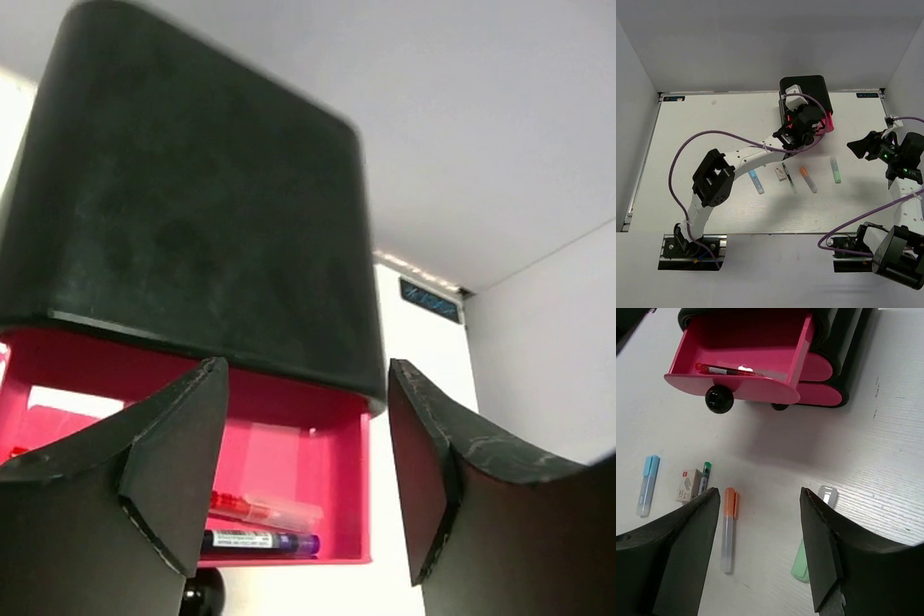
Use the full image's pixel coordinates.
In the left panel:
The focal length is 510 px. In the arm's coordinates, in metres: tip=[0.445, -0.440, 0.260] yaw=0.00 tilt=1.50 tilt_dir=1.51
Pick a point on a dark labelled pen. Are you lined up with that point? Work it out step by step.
Dark labelled pen: pixel (260, 542)
Where the gripper would land if lowered vertically: (211, 425)
Offset right in the picture ≈ 0.044 m
Offset up in the picture ≈ -0.031 m
Picture right, in the arm's axes = (cos(yaw), sin(yaw)) = (cos(0.00), sin(0.00)) = (1.000, 0.000)
Picture up, in the arm's axes = (-sin(yaw), cos(yaw)) = (0.000, 1.000)
Move = offset right × picture right + offset up × picture up = 0.044 × (1.000, 0.000) + (-0.031) × (0.000, 1.000) = (0.044, -0.031) m
Target = tip + move = (0.445, -0.440) + (0.044, -0.031) = (0.489, -0.471) m
Length of the move = √(0.044² + (-0.031)²) = 0.054 m
Lined up (within 0.02 m)? 0.054 ≥ 0.02, so no
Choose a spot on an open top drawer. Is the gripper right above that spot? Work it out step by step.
Open top drawer: pixel (308, 449)
Where the gripper would land if lowered vertically: (211, 425)
Offset right in the picture ≈ 0.080 m
Offset up in the picture ≈ 0.020 m, after correcting for the viewing angle (in raw pixels, the point is below the landing spot)
Picture right, in the arm's axes = (cos(yaw), sin(yaw)) = (cos(0.00), sin(0.00)) = (1.000, 0.000)
Picture up, in the arm's axes = (-sin(yaw), cos(yaw)) = (0.000, 1.000)
Move = offset right × picture right + offset up × picture up = 0.080 × (1.000, 0.000) + 0.020 × (0.000, 1.000) = (0.080, 0.020) m
Target = tip + move = (0.445, -0.440) + (0.080, 0.020) = (0.525, -0.420) m
Length of the move = √(0.080² + 0.020²) = 0.082 m
Lined up (within 0.02 m)? 0.082 ≥ 0.02, so no
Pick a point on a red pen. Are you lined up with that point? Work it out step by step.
Red pen: pixel (251, 507)
Where the gripper would land if lowered vertically: (211, 425)
Offset right in the picture ≈ 0.046 m
Offset up in the picture ≈ -0.015 m
Picture right, in the arm's axes = (cos(yaw), sin(yaw)) = (cos(0.00), sin(0.00)) = (1.000, 0.000)
Picture up, in the arm's axes = (-sin(yaw), cos(yaw)) = (0.000, 1.000)
Move = offset right × picture right + offset up × picture up = 0.046 × (1.000, 0.000) + (-0.015) × (0.000, 1.000) = (0.046, -0.015) m
Target = tip + move = (0.445, -0.440) + (0.046, -0.015) = (0.491, -0.455) m
Length of the move = √(0.046² + (-0.015)²) = 0.048 m
Lined up (within 0.02 m)? 0.048 ≥ 0.02, so no
